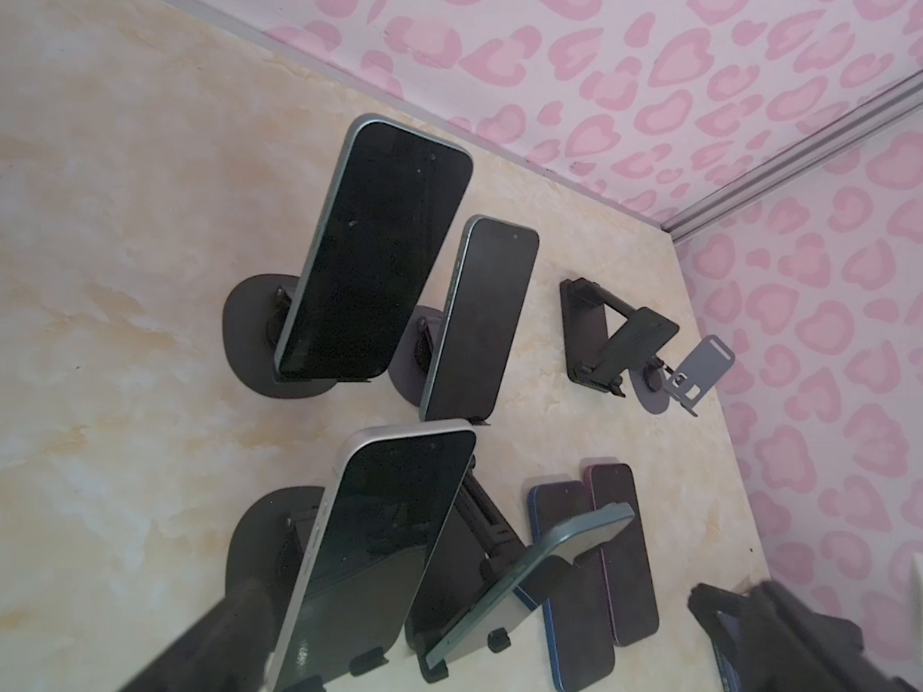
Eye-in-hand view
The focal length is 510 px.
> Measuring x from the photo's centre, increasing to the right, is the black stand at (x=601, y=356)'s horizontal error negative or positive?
positive
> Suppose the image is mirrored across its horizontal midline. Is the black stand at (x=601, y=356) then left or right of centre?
right
